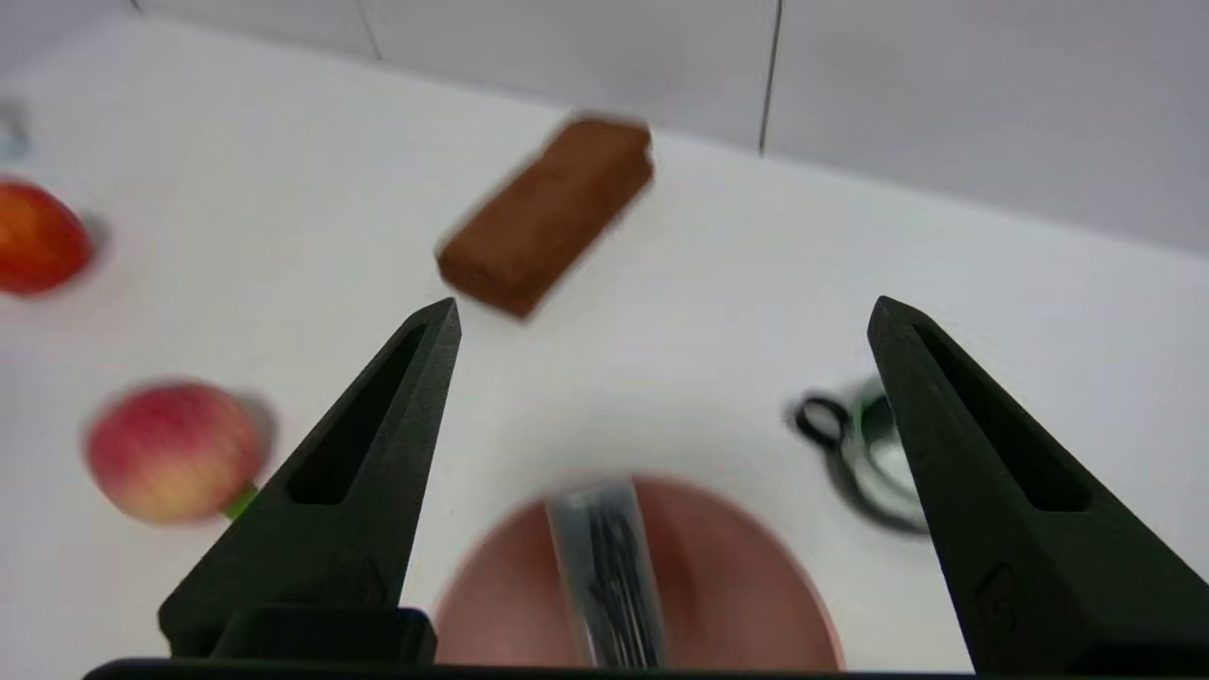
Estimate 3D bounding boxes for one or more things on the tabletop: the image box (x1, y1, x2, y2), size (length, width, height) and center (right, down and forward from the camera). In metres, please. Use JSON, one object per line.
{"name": "red apple", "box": [85, 382, 262, 523], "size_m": [0.068, 0.053, 0.073], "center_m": [-0.220, 0.066, 0.326]}

